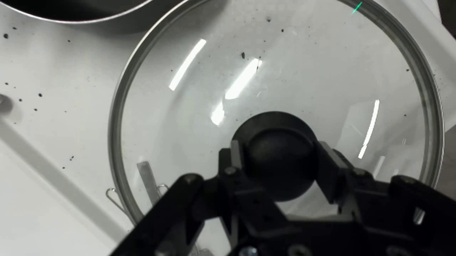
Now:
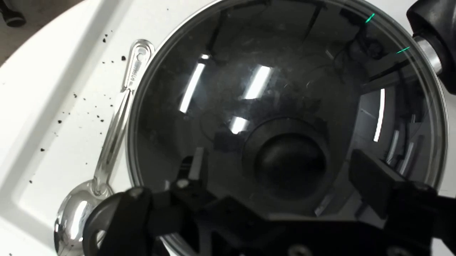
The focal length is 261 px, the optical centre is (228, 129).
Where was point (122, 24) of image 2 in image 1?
out of view
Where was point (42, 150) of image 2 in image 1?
out of view
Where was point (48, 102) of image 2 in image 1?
out of view
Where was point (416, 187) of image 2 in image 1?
on the gripper
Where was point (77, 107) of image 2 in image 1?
out of view
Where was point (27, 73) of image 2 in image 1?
out of view
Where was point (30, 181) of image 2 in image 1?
out of view
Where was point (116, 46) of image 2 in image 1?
out of view
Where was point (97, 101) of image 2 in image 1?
out of view
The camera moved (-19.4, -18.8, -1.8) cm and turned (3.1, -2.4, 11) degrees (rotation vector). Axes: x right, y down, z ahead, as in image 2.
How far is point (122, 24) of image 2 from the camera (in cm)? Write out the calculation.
Match in image 1: out of view, so can't triangulate
Depth by eye ≈ 30.4 cm
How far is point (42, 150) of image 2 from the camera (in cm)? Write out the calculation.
Match in image 1: out of view, so can't triangulate
Depth by eye ≈ 32.9 cm
